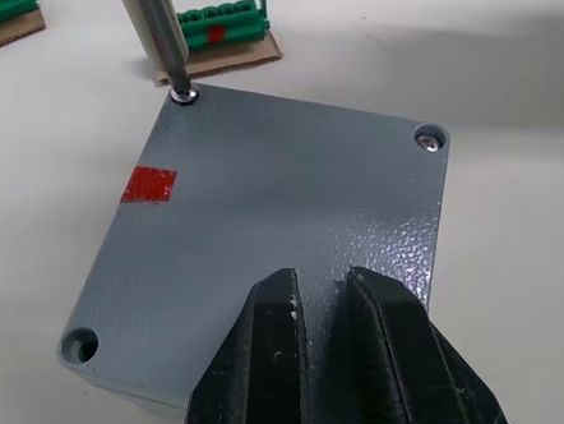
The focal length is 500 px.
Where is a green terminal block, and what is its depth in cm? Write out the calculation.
Position in the image: (230, 22)
Edges: (221, 5), (230, 43)
Apparent size = √((230 - 221)² + (43 - 5)²) = 39 px
Actual size ≈ 1.5 cm
Depth = focal length × actual size / apparent size = 500 × 1.5 / 39 = 19.2 cm
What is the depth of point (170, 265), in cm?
10.6
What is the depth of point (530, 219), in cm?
17.8
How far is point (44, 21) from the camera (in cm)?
22.3
